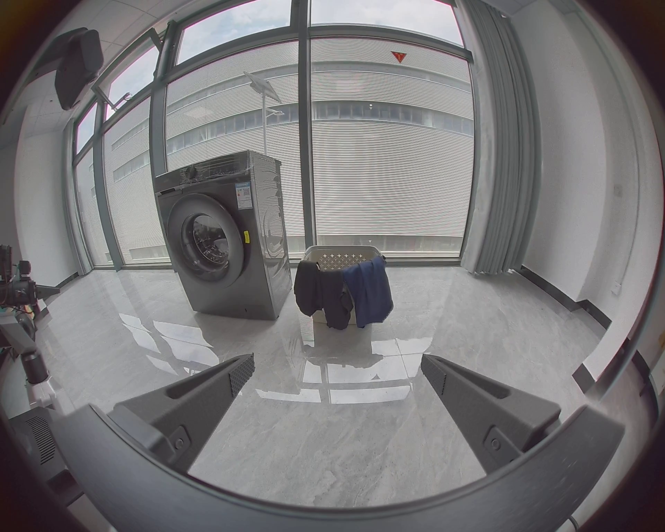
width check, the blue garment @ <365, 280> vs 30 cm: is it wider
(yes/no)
no
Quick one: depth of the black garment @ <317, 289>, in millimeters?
781 mm
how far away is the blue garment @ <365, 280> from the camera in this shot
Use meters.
0.743 m
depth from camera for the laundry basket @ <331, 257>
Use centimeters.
102.5 cm
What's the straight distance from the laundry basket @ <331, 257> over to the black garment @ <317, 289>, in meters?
0.290 m
